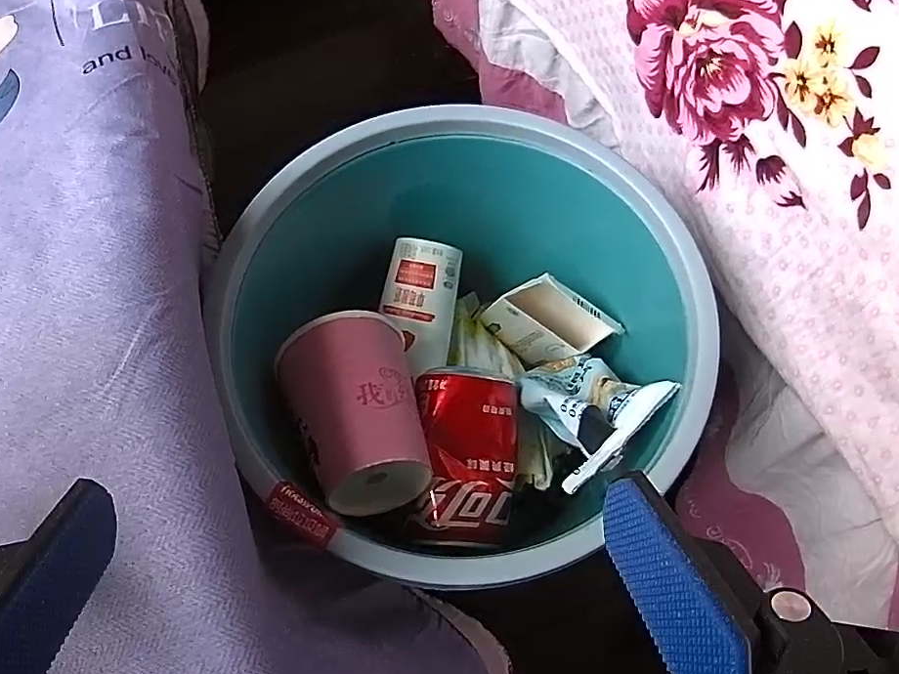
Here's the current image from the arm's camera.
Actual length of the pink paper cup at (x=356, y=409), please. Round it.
10 cm
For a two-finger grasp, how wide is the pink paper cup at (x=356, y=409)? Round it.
6 cm
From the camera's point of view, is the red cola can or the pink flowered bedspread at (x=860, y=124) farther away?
The red cola can
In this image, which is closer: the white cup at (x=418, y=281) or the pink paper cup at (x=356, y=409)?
The pink paper cup
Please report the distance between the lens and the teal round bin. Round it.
32 cm
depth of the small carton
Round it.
35 cm
